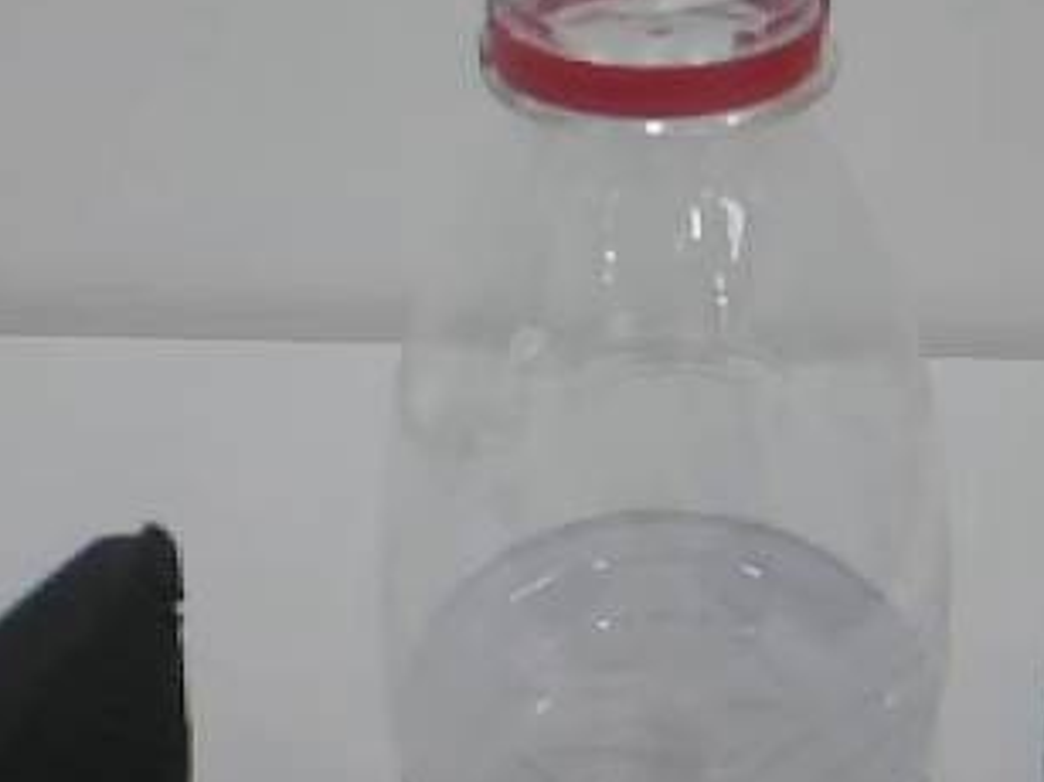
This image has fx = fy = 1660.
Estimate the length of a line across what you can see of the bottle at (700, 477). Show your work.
Actual size ≈ 13.9 cm
Edge pixels: (389, 477), (936, 477)
Size in pixels = 936 - 389 = 547 px
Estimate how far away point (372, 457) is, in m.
0.433
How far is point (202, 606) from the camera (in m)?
0.386
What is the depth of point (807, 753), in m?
0.166
